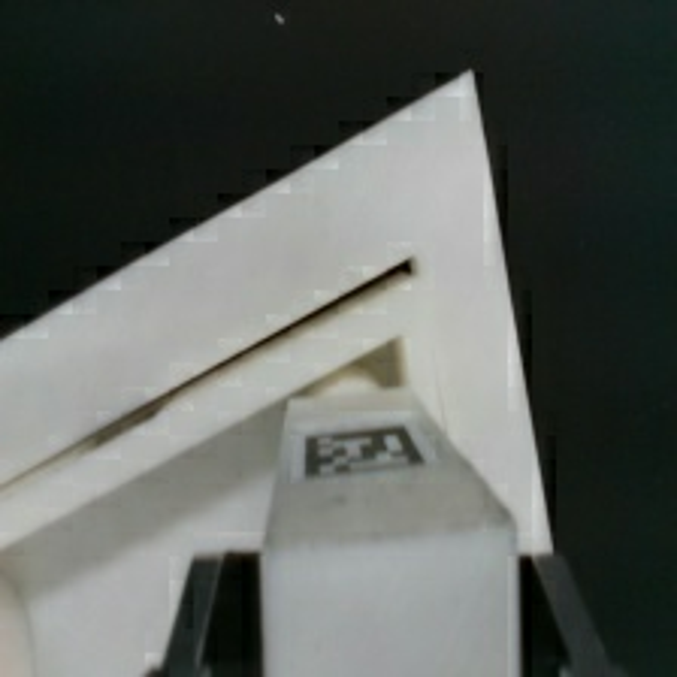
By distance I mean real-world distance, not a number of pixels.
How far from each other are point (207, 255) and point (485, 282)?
6.9 cm

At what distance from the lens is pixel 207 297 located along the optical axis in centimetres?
12.1

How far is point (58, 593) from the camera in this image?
154mm

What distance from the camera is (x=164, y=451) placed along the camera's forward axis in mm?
124

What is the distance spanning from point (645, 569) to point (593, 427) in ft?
0.102

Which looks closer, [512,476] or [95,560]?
[512,476]

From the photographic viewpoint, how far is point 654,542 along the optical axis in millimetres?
149

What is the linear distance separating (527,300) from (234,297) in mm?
87

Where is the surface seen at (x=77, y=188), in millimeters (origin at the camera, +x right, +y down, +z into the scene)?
(-83, -25, 150)

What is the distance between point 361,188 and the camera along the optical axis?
4.62 inches

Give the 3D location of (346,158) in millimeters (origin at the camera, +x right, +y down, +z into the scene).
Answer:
(1, -24, 117)

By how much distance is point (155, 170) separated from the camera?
0.149 m

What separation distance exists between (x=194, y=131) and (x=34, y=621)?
102mm

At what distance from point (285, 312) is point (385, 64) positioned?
56mm

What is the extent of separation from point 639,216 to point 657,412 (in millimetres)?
34

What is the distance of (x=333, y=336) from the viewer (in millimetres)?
120

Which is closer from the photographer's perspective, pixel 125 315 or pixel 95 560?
pixel 125 315

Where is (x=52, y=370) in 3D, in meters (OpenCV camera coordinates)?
(-0.076, 0.005, 0.125)

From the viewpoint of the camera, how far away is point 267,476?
14.9 centimetres

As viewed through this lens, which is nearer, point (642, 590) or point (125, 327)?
point (125, 327)

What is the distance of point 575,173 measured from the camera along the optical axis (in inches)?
5.61
